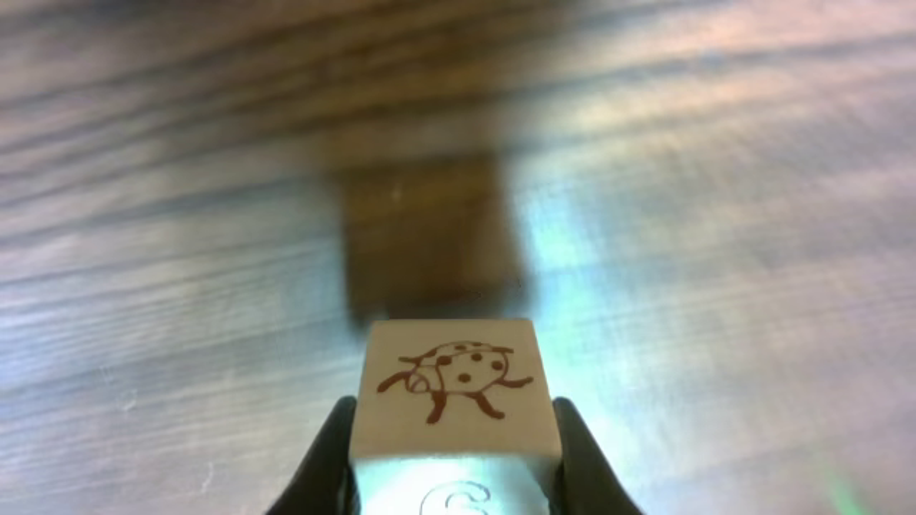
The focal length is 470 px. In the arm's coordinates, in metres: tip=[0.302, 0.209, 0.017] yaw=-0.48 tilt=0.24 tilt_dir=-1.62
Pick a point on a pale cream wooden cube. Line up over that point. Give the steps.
Pale cream wooden cube: at (455, 435)
Going straight down, the gripper lands at: (444, 345)
Error right in the picture ≈ -0.002 m
Error up in the picture ≈ 0.021 m (measured parallel to the ground, though from here the point appears below the landing spot)
Picture right, in the arm's axes = (cos(yaw), sin(yaw)) = (cos(-0.48), sin(-0.48)) = (0.887, -0.462)
Picture up, in the arm's axes = (-sin(yaw), cos(yaw)) = (0.462, 0.887)
Move = error right · picture right + error up · picture up = -0.002 · (0.887, -0.462) + 0.021 · (0.462, 0.887) = (0.008, 0.020) m
Target = tip + move = (0.302, 0.209) + (0.008, 0.020) = (0.310, 0.229) m
Distance to move = √(0.008² + 0.020²) = 0.022 m
Lined up before the move (within 0.02 m)? 0.022 ≥ 0.02, so no
